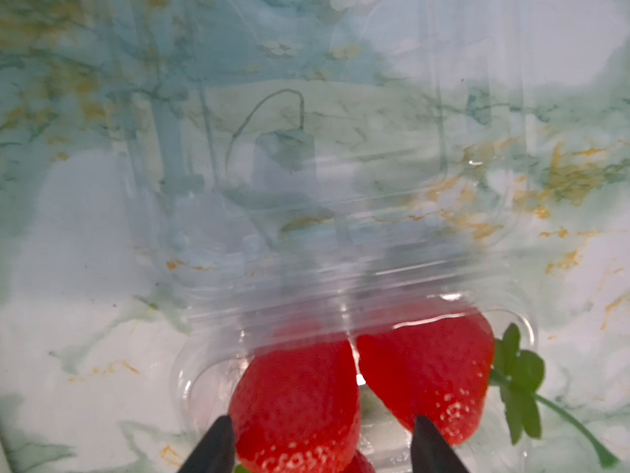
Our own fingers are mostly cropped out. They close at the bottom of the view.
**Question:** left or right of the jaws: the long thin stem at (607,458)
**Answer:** right

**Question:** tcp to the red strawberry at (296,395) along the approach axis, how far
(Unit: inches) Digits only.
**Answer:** 0.4

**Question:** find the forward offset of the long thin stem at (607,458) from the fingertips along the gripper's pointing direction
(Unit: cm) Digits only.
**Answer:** 3.9

